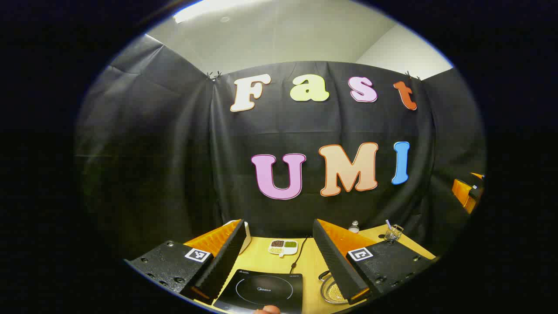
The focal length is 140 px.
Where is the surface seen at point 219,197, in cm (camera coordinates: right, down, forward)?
(-38.7, 28.6, 82.7)

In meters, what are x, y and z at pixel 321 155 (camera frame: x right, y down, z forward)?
(0.233, -0.024, 0.737)

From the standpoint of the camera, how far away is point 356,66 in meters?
0.71

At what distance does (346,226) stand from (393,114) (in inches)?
36.11

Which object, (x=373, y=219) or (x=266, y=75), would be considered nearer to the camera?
(x=373, y=219)

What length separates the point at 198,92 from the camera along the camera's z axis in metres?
0.71

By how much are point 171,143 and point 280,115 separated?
2.004 feet

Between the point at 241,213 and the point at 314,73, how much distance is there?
1159 millimetres

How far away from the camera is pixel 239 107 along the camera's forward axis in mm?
827

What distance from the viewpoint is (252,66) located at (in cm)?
86.8

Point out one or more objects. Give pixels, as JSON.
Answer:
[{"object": "pot", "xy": [332, 291]}, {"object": "induction cooktop", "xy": [261, 291]}]

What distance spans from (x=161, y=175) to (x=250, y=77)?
0.89m

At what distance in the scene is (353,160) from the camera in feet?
2.32

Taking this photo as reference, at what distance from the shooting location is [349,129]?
712 mm

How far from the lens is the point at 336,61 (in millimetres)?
732

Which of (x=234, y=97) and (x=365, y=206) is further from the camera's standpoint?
(x=234, y=97)

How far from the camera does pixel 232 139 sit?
822 mm
